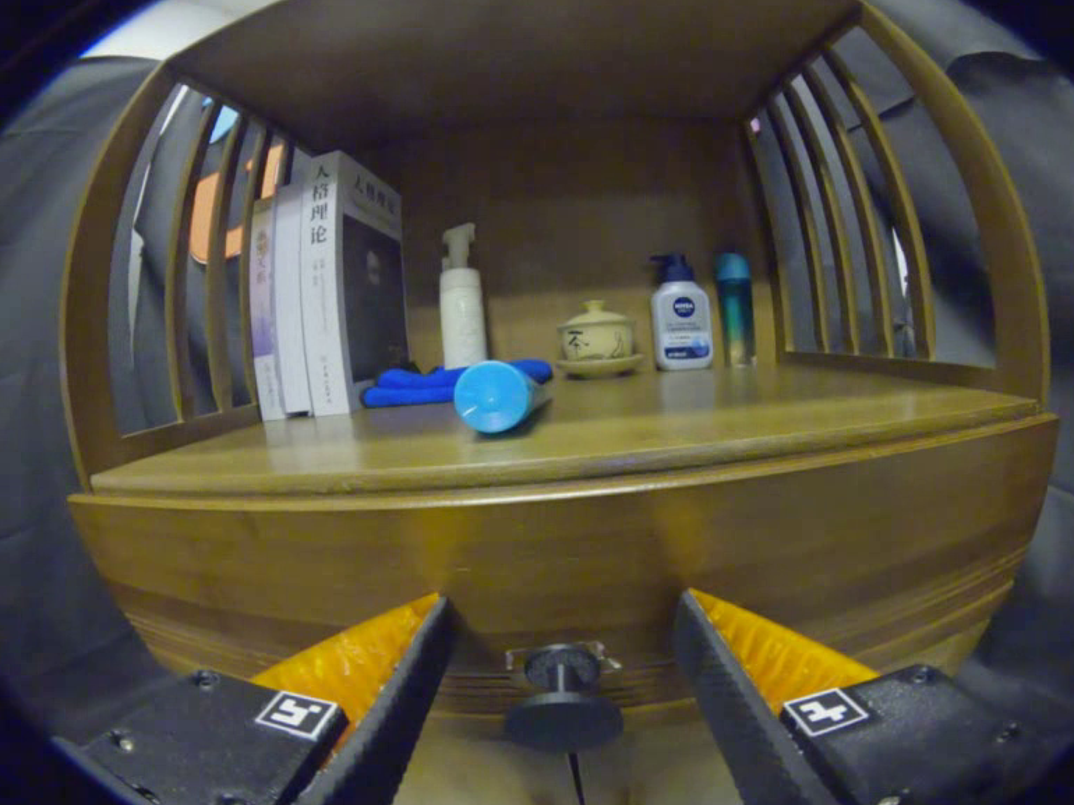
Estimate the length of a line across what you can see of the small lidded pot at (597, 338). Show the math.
Actual size ≈ 8.2 cm
Edge pixels: (561, 339), (633, 339)
Size in pixels = 633 - 561 = 72 px
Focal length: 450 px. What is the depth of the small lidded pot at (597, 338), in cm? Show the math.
Distance = focal length · actual size / size in pixels = 450 · 8.2 / 72 = 51.2 cm
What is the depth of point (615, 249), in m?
0.529
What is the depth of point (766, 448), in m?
0.144
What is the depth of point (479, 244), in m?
0.524
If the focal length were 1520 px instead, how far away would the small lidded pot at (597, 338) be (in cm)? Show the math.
Distance = focal length · actual size / size in pixels = 1520 · 8.2 / 72 = 173.1 cm
